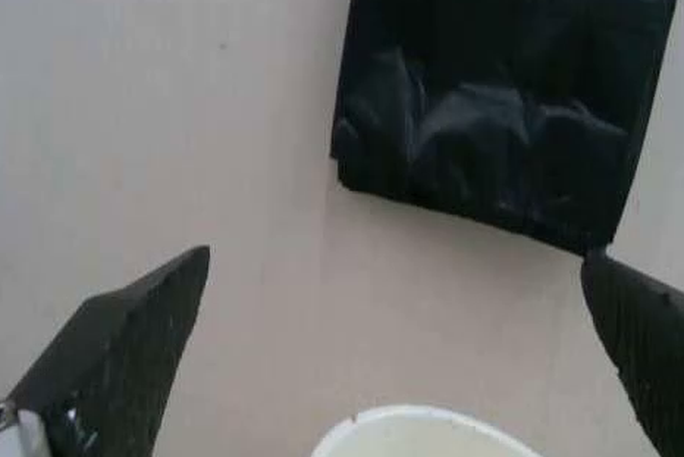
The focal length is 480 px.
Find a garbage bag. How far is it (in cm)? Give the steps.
Pixel: (507, 37)
Opposite edges: (347, 31), (655, 84)
Size in pixels = sqrt((655 - 347)**2 + (84 - 31)**2) = 313 px
Real size ~ 31.1 cm
Depth = focal length * real size / size in pixels = 480 * 31.1 / 313 = 47.7 cm
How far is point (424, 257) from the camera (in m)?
0.567
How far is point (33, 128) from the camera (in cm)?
49.3
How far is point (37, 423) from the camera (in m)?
0.071
